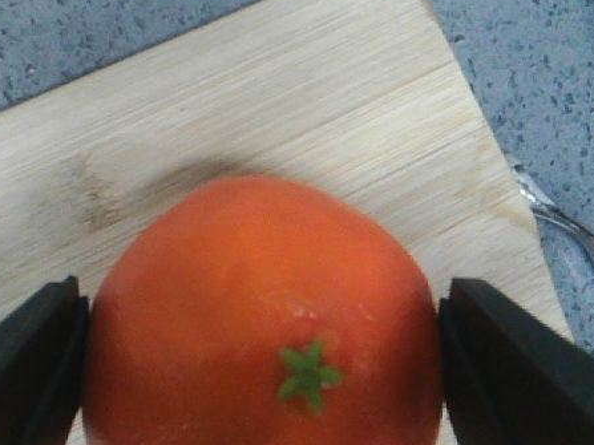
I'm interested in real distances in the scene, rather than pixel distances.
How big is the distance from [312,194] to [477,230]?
65mm

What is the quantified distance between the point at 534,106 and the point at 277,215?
11.4 centimetres

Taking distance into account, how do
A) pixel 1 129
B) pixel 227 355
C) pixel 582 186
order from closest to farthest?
pixel 227 355 → pixel 1 129 → pixel 582 186

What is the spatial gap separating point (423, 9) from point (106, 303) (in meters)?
0.11

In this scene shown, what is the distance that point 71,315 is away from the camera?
4.22 inches

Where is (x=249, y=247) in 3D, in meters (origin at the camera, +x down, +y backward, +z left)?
(0.004, -0.103, 0.008)

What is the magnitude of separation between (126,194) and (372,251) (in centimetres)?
7.0

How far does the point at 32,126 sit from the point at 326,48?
2.92 inches

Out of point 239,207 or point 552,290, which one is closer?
point 239,207

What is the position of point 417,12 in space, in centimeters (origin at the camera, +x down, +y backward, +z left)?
(-5.4, -16.8, -3.1)

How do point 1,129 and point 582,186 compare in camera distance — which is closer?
point 1,129

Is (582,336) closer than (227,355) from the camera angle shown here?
No

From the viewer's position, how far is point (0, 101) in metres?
0.16

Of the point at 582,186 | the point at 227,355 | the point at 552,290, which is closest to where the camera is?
the point at 227,355

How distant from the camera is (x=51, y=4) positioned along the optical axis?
165 millimetres

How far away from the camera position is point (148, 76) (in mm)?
155

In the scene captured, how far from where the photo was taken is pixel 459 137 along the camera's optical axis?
169mm

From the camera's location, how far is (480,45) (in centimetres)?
18.8

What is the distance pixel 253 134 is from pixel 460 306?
7.2 cm

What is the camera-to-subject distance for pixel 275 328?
0.10m

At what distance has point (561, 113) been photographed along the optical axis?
0.630 ft

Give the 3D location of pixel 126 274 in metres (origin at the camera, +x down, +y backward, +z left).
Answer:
(0.009, -0.110, 0.029)

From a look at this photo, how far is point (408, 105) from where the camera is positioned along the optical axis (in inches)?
6.58
